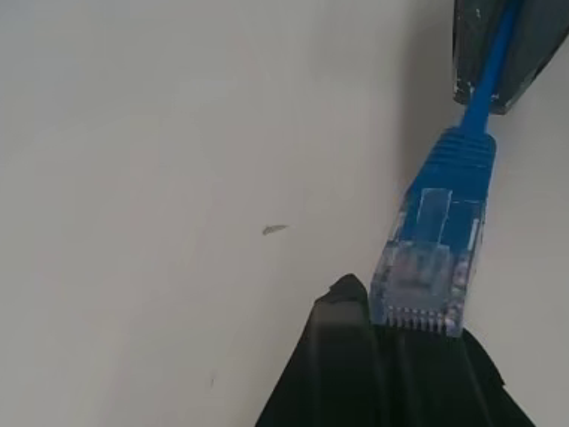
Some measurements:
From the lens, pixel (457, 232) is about 8.9 cm away.
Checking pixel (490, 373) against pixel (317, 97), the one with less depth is pixel (490, 373).
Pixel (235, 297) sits 14.8 cm from the camera.
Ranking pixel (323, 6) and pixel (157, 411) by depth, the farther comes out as pixel (323, 6).
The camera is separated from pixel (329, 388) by 6.6 cm.
